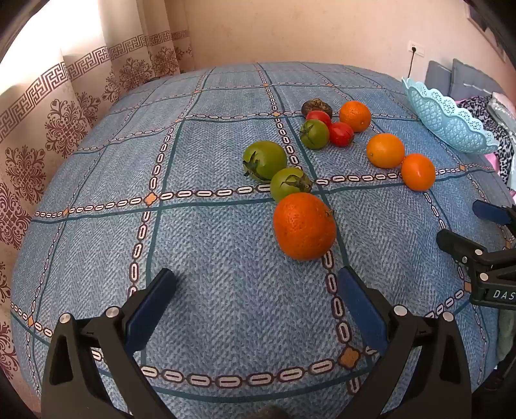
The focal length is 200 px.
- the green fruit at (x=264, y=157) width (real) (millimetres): 33
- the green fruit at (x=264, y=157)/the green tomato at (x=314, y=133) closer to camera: green fruit
